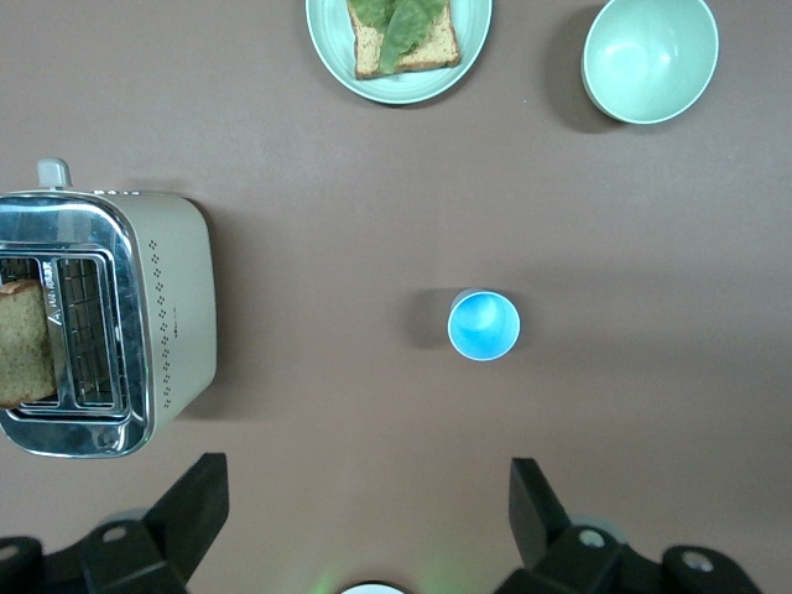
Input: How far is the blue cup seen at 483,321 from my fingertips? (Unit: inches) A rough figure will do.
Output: 18 in.
